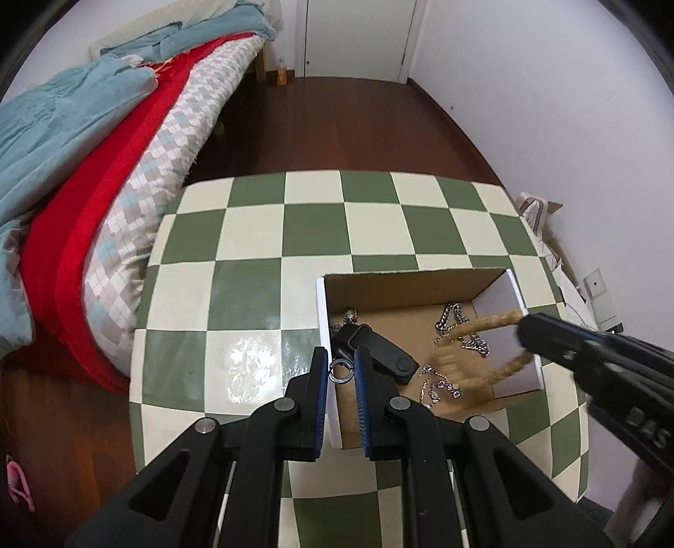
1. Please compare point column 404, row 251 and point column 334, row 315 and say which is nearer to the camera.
Point column 334, row 315
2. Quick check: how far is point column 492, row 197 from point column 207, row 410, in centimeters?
Approx. 48.2 centimeters
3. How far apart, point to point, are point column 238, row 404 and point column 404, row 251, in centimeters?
Approx. 23.3 centimeters
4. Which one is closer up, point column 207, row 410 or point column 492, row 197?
Point column 207, row 410
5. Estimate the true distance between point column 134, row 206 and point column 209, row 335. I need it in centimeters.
Approx. 24.4 centimeters
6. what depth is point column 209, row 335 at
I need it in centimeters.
Approx. 22.1 centimeters
